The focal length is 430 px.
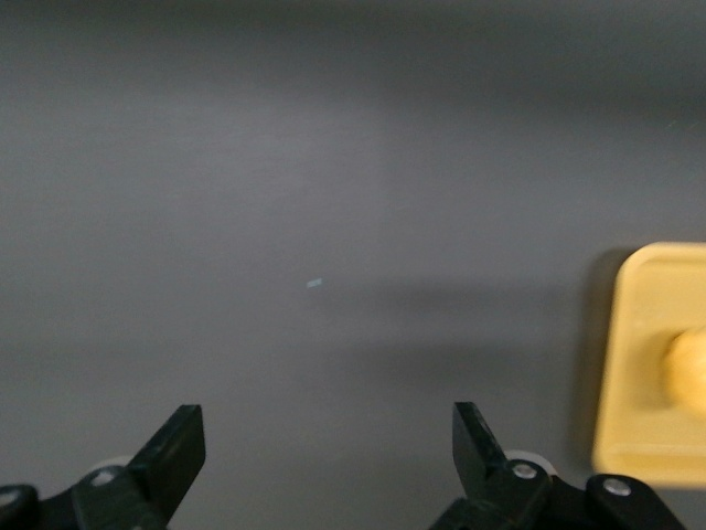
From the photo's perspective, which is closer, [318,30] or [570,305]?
[318,30]

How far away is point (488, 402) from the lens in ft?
1.585

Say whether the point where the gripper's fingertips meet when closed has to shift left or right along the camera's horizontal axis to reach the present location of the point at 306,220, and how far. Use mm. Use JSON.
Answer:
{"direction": "left", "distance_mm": 42}

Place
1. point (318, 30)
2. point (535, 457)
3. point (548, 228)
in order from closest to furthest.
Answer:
point (318, 30) → point (548, 228) → point (535, 457)

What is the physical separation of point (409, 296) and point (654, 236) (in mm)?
270

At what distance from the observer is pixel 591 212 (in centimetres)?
45.0

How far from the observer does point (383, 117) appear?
43.3cm

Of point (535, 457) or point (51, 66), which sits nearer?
point (51, 66)

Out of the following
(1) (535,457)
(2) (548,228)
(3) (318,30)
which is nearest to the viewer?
(3) (318,30)

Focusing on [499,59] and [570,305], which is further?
[570,305]

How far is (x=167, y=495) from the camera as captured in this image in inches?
4.84

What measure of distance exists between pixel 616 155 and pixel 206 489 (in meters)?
0.586

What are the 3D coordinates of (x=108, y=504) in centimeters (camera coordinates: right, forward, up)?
(-5.5, 9.4, -5.2)

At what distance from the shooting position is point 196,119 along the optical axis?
432 millimetres

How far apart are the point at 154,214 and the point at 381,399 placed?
0.316 m

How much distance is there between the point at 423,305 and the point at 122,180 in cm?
34.2

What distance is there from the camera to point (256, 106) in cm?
43.1

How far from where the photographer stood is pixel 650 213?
1.476ft

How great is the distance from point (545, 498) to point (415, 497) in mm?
459

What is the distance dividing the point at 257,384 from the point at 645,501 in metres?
0.430

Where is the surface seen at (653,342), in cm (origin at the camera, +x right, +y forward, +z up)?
(32.5, 46.3, -8.0)

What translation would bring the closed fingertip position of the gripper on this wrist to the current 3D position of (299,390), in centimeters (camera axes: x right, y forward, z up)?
(-5.4, 31.5, -7.3)

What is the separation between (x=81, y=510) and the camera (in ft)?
0.308

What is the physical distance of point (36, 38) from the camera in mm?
419

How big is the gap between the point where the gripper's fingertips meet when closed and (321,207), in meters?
0.312

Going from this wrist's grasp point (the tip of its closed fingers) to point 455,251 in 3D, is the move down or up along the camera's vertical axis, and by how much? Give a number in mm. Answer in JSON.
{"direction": "up", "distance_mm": 82}

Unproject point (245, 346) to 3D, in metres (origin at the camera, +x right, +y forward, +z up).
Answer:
(-0.122, 0.471, -0.084)
